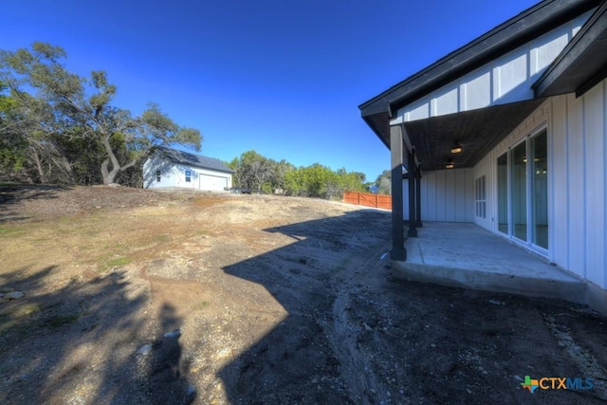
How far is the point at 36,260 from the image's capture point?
4.14 meters

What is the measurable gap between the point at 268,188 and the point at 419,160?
86.5ft

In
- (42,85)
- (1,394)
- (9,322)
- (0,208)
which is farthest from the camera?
(42,85)

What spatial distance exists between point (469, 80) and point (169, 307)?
200 inches

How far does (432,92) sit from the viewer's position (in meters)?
3.83

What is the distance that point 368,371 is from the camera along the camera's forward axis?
1.96 m

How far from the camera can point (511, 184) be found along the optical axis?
5344mm

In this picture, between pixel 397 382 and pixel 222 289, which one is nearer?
pixel 397 382

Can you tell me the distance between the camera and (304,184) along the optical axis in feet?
101

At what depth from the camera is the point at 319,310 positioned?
3.02 metres

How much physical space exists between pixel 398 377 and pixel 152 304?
9.18 feet

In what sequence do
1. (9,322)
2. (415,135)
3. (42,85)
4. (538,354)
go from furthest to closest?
1. (42,85)
2. (415,135)
3. (9,322)
4. (538,354)

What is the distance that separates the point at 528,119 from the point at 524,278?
3015 millimetres

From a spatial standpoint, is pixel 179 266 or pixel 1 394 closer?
pixel 1 394

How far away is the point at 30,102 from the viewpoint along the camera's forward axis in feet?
51.4

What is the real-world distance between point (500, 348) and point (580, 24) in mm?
3848

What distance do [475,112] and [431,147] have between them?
2.91 meters

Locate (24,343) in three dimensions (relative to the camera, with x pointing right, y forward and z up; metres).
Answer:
(-2.57, 2.24, -1.30)

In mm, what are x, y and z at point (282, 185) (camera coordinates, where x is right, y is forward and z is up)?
(-2954, 33688, 2363)

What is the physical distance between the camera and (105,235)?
5.87 metres

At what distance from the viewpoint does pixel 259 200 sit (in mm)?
13820

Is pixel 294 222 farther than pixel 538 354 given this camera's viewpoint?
Yes

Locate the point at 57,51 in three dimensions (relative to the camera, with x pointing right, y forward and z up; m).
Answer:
(-16.40, 16.22, 10.05)
